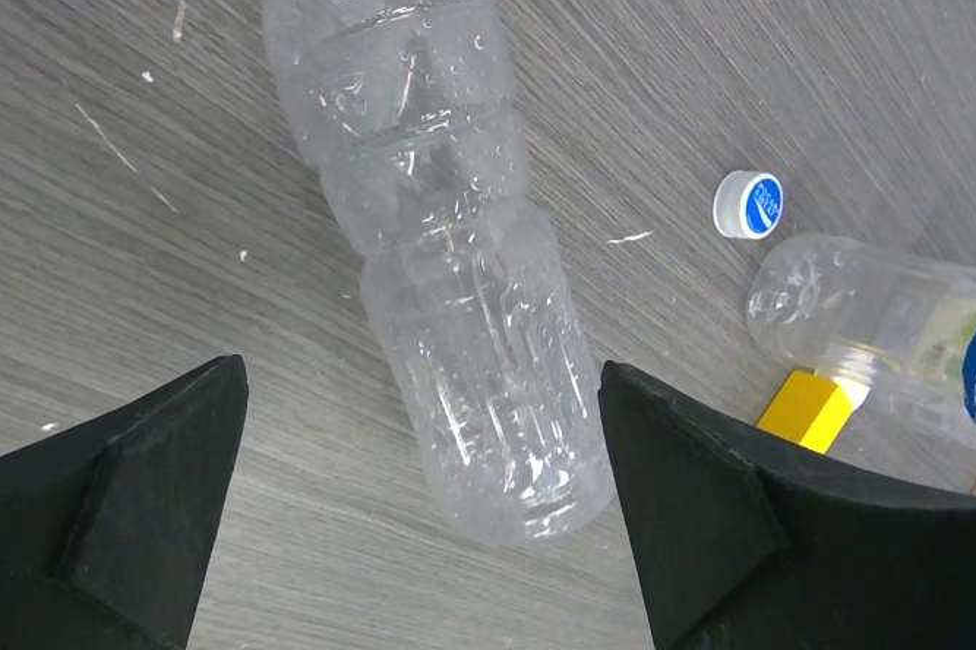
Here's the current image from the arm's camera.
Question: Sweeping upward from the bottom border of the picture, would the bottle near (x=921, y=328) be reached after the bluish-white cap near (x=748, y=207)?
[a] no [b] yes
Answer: [a]

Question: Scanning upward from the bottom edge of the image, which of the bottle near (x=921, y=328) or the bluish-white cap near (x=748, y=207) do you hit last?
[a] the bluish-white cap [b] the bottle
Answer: [a]

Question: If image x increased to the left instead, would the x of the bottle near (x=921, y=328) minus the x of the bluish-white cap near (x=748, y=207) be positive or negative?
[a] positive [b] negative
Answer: [b]

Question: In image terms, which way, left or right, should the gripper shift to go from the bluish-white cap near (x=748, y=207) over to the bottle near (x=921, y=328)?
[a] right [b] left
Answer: [a]

